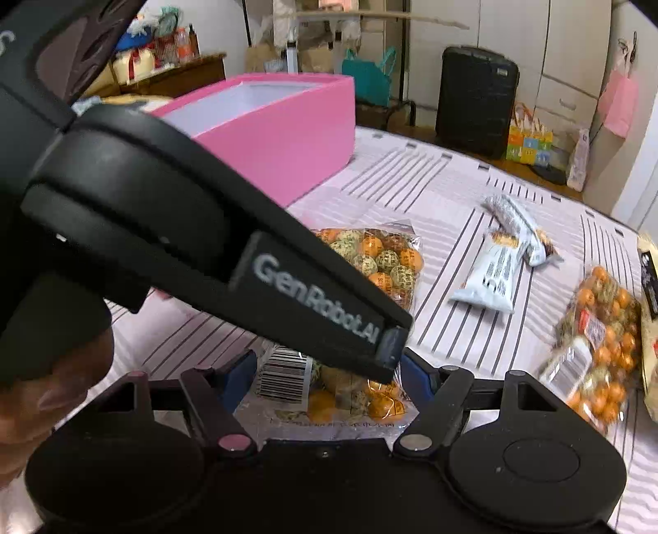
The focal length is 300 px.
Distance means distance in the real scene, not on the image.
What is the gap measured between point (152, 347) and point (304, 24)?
167.2 cm

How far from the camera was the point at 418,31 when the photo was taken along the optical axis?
110.4 centimetres

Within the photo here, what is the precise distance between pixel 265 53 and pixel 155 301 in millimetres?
1758

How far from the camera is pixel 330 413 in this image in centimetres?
13.1

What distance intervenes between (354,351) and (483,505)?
4.2 centimetres

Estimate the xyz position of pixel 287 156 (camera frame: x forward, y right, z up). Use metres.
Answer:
(0.271, -0.035, 0.121)

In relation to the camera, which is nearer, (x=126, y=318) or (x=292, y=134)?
(x=126, y=318)

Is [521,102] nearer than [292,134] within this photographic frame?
No

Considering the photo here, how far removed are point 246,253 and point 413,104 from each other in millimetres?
1766

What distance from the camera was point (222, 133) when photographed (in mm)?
202

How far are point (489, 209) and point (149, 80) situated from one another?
125.9cm

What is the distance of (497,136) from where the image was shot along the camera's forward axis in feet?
3.883

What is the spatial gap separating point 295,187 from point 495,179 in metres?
0.257

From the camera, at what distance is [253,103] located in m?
0.399

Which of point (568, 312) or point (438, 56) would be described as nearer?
point (568, 312)

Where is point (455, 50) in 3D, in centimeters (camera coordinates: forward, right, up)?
(97.5, 58.0, 104.5)

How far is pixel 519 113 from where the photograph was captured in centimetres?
115.8

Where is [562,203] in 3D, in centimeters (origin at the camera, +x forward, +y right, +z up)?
(30.3, 31.2, 10.7)

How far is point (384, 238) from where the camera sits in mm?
198

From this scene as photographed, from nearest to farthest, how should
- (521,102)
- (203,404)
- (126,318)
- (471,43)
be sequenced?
(203,404) → (126,318) → (471,43) → (521,102)

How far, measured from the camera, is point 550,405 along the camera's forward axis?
0.207 ft

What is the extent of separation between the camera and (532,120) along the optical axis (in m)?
1.141

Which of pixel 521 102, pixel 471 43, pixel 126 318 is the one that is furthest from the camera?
pixel 521 102
